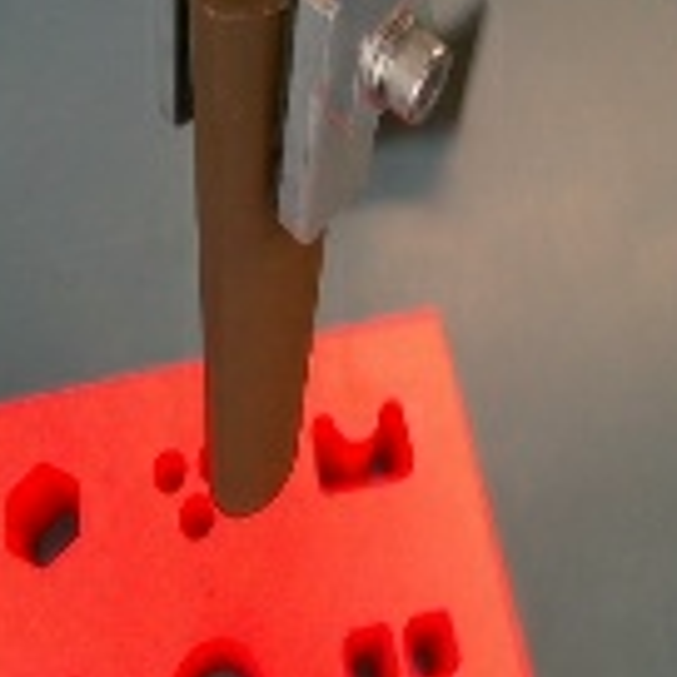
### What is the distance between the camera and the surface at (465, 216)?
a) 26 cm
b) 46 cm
b)

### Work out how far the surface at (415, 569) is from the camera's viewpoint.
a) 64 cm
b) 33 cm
b)

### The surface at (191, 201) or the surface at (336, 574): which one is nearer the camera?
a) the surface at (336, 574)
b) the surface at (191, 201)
a)

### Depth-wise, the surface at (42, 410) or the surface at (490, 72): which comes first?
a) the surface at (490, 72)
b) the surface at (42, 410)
b)

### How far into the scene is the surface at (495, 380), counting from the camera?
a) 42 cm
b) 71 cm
a)

